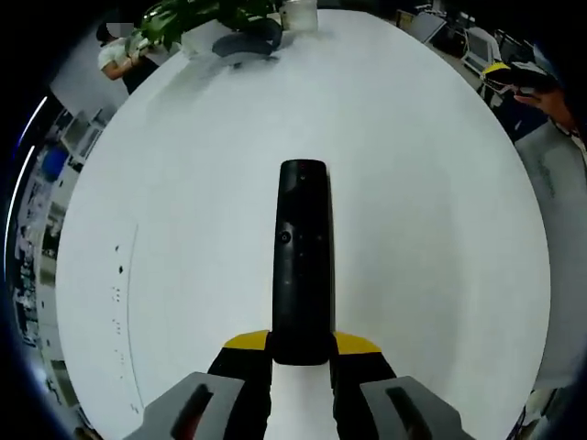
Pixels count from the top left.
Which is nearer to the camera, would you say: the surface at (421, 291) or the surface at (435, 166)? Answer in a sentence.
It looks like the surface at (421, 291) is nearer.
How much distance separates the camera from the surface at (194, 242)? Tell me briefly.
Around 6.1 inches.
Need the closer of the surface at (294, 74) and the surface at (267, 215) to the camera. Answer in a sentence.
It looks like the surface at (267, 215) is nearer.
What's the 3D distance the surface at (410, 238) to the surface at (421, 291)? Tell me briefly.
About 1.7 inches apart.
What's the distance between the surface at (294, 74) and the surface at (435, 166)? Tell me briefly.
Roughly 9.1 inches.
How far is the surface at (410, 238) from me, looking through this camera? Answer in a sentence.
It's 5.4 inches away.
